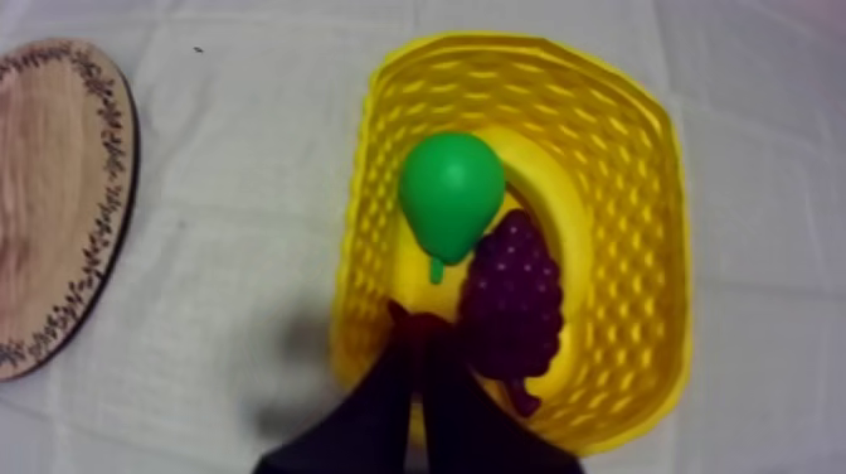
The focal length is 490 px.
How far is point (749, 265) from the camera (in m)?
0.355
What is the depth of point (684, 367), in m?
0.215
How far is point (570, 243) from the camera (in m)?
0.308
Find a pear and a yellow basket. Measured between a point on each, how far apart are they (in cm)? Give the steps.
Pear: at (451, 189), depth ~ 27.5 cm
Yellow basket: at (628, 164), depth ~ 29.4 cm
Gap in the image plane ~ 11.6 cm
Depth gap = 29.4 - 27.5 = 1.9 cm
Straight-line distance = sqrt(gap in the image plane**2 + depth gap**2) = sqrt(11.6**2 + 1.9**2) = 11.8 cm
